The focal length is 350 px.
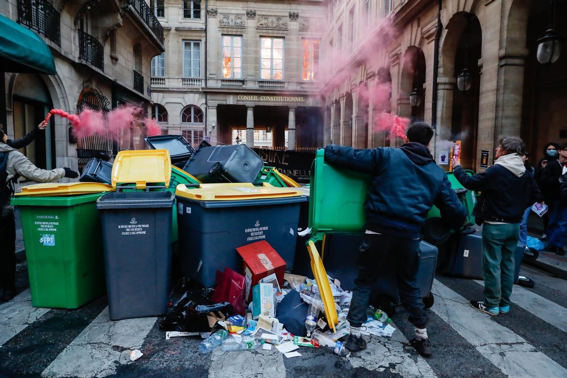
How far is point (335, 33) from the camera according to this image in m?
26.6

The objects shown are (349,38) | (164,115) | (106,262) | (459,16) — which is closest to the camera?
(106,262)

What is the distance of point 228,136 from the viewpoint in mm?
38531

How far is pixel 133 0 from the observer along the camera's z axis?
1455 cm

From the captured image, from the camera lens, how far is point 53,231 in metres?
3.38

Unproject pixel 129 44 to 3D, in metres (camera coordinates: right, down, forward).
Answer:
(-7.12, -6.68, 15.99)

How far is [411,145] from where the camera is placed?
284 centimetres

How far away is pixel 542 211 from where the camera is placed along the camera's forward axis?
5.75 m

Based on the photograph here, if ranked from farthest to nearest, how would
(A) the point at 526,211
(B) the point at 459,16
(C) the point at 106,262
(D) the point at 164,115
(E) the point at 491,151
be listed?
(D) the point at 164,115 > (B) the point at 459,16 > (E) the point at 491,151 > (A) the point at 526,211 > (C) the point at 106,262

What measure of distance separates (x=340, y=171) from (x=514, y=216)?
195 centimetres

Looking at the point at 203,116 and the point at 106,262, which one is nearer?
the point at 106,262

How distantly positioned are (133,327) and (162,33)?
21284mm

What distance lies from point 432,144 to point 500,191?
27.7 ft

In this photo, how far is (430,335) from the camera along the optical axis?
320 centimetres

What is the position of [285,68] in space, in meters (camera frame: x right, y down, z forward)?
(0.15, -10.84, 31.17)

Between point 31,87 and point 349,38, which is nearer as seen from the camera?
point 31,87

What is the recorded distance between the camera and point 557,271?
5133 mm

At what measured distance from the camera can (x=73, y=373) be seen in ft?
8.13

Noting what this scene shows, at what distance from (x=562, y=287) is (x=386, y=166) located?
380cm

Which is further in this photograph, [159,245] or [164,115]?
[164,115]

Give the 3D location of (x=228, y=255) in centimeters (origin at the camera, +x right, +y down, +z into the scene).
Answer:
(-61, 74, 380)

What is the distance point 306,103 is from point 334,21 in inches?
280

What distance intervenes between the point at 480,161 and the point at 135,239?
8277 mm
